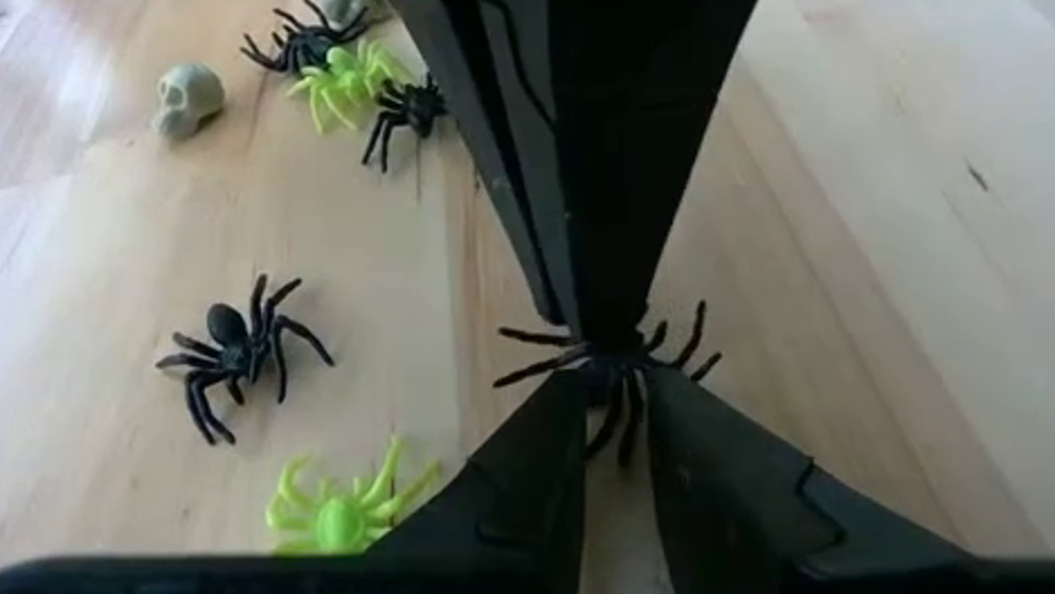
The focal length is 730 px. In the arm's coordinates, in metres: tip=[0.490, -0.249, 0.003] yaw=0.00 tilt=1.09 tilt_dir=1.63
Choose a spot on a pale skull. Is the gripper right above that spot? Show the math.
Pale skull: pixel (185, 97)
Going straight down, the gripper lands at: (620, 410)
Gap right in the image ≈ -0.097 m
Gap up in the image ≈ 0.086 m
Image right, in the arm's axes = (cos(yaw), sin(yaw)) = (cos(0.00), sin(0.00)) = (1.000, 0.000)
Image up, in the arm's axes = (-sin(yaw), cos(yaw)) = (0.000, 1.000)
Move = gap right · image right + gap up · image up = -0.097 · (1.000, 0.000) + 0.086 · (0.000, 1.000) = (-0.097, 0.086) m
Goal = tip + move = (0.490, -0.249) + (-0.097, 0.086) = (0.393, -0.163) m
Length of the move = √((-0.097)² + 0.086²) = 0.130 m
Lined up (within 0.02 m)? 0.130 ≥ 0.02, so no
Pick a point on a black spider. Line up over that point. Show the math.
Black spider: pixel (232, 352)
Going straight down, the gripper lands at: (620, 410)
Gap right in the image ≈ -0.066 m
Gap up in the image ≈ 0.015 m
Image right, in the arm's axes = (cos(yaw), sin(yaw)) = (cos(0.00), sin(0.00)) = (1.000, 0.000)
Image up, in the arm's axes = (-sin(yaw), cos(yaw)) = (0.000, 1.000)
Move = gap right · image right + gap up · image up = -0.066 · (1.000, 0.000) + 0.015 · (0.000, 1.000) = (-0.066, 0.015) m
Goal = tip + move = (0.490, -0.249) + (-0.066, 0.015) = (0.424, -0.234) m
Length of the move = √((-0.066)² + 0.015²) = 0.068 m
Lined up before the move (within 0.02 m)? 0.068 ≥ 0.02, so no
